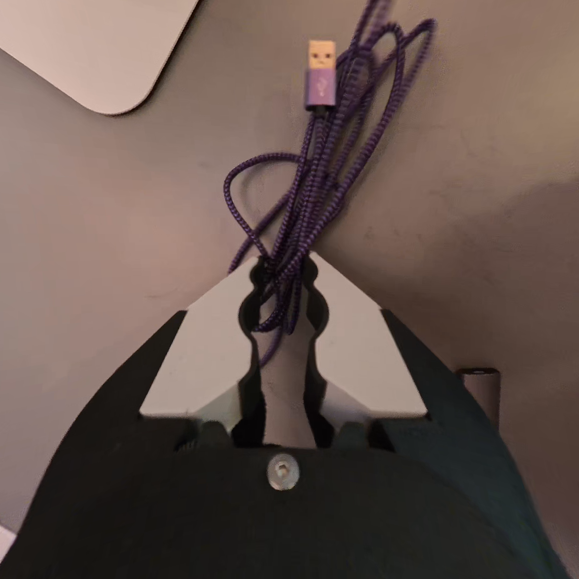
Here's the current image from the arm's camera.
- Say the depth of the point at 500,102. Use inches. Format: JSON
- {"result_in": 5.7}
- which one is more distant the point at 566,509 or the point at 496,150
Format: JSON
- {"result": "point at 566,509"}
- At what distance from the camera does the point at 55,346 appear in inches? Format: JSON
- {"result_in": 7.1}
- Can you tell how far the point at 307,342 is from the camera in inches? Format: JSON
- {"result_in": 6.8}
